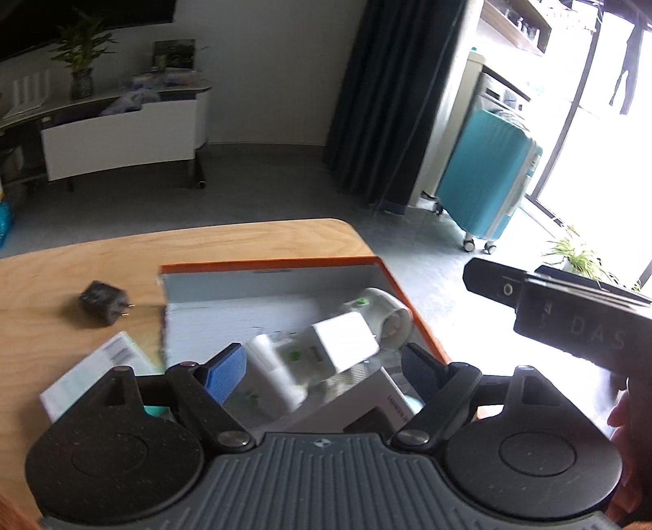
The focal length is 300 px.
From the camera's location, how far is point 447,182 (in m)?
1.327

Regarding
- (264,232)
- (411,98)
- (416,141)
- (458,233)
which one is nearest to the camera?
(264,232)

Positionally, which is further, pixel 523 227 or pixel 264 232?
pixel 523 227

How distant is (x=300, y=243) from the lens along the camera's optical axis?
0.378 meters

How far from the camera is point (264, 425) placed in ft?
0.652

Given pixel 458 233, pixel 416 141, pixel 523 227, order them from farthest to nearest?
pixel 523 227
pixel 458 233
pixel 416 141

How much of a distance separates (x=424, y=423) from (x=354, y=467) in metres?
0.023

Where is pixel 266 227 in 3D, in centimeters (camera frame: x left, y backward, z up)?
(7.5, -38.5, 6.6)

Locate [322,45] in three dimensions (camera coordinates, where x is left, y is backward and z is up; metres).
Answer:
(0.012, -1.104, 1.082)

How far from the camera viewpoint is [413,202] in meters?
1.323

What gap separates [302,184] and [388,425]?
1.292 meters

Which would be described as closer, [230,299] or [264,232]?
[230,299]

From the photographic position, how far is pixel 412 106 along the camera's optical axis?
0.922 m

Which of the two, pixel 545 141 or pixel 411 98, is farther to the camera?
pixel 545 141

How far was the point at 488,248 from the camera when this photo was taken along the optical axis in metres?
1.252

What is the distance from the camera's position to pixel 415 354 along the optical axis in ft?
0.387

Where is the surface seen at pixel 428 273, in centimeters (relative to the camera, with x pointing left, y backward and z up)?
(-36.4, -102.4, 1.6)

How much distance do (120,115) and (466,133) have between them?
139.4 cm

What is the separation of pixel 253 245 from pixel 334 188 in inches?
41.91

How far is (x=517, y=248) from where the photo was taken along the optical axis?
139.8cm

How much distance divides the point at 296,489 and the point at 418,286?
96.7 cm

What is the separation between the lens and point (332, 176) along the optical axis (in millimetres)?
1426

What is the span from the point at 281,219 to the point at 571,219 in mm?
2152
